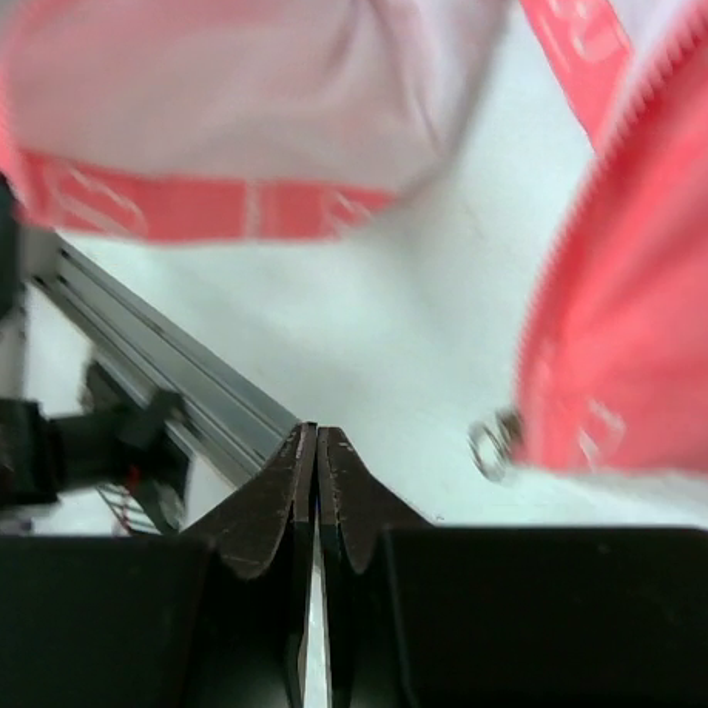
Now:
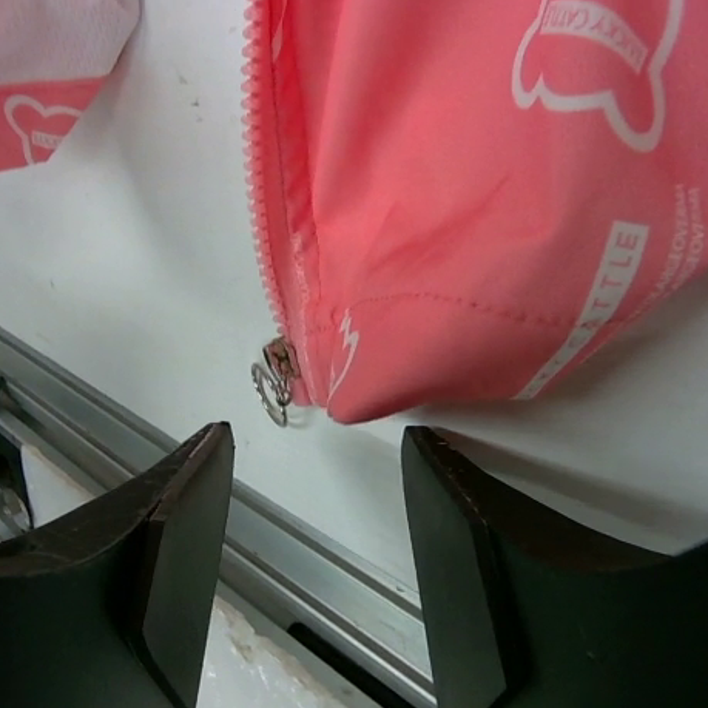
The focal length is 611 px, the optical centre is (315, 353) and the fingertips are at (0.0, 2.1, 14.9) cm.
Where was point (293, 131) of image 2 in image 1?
[576, 272]
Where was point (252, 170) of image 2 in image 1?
[537, 290]
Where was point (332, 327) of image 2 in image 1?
[568, 411]
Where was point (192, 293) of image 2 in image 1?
[428, 362]
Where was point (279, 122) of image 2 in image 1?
[568, 265]
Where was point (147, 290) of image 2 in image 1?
[385, 351]
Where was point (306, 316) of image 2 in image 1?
[543, 398]
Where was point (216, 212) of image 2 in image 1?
[474, 309]
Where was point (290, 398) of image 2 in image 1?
[509, 457]
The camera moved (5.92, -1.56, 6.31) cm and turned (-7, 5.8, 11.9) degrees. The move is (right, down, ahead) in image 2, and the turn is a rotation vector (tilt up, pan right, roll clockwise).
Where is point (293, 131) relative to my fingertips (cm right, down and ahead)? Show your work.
In image 1: (576, 272)
Lens distortion: small
Corrected for the turn = (576, 272) rotated by (7, -5.8, -11.9) degrees = (483, 153)
Shift in x = 483 − 293 = 190 px
Pixels from centre = 483 − 315 = 168 px
Depth = (focal length × move right − pixels from centre × move ahead) / shift = (611 × 5.92 − 168 × 6.31) / 190 = (3617.12 − 1060.08) / 190 = 2557.04 / 190 = 13.5 cm
Right of the camera = (x − centre x) × depth / focal length = (293 − 315) × 13.5 / 611 = -0.5 cm
Down from the camera = (y − centre y) × depth / focal length = (131 − 353) × 13.5 / 611 = -4.9 cm
From the fingertips = (right, down, depth) − fingertips = (-0.5, -4.9, 13.5) − (0.0, 2.1, 14.9) = (-0.5, -7.0, -1.4) cm
If I closed now, would that point be between the fingertips? no
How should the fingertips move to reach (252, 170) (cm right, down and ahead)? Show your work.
In image 1: (537, 290)
Lens distortion: small
Corrected for the turn = (537, 290) rotated by (7, -5.8, -11.9) degrees = (449, 178)
Shift in x = 449 − 252 = 197 px
Pixels from centre = 449 − 315 = 134 px
Depth = (focal length × move right − pixels from centre × move ahead) / shift = (611 × 5.92 − 134 × 6.31) / 197 = (3617.12 − 845.54) / 197 = 2771.58 / 197 = 14.1 cm
Right of the camera = (x − centre x) × depth / focal length = (252 − 315) × 14.1 / 611 = -1.5 cm
Down from the camera = (y − centre y) × depth / focal length = (170 − 353) × 14.1 / 611 = -4.2 cm
From the fingertips = (right, down, depth) − fingertips = (-1.5, -4.2, 14.1) − (0.0, 2.1, 14.9) = (-1.5, -6.3, -0.8) cm
If I closed now, would that point be between the fingertips? no
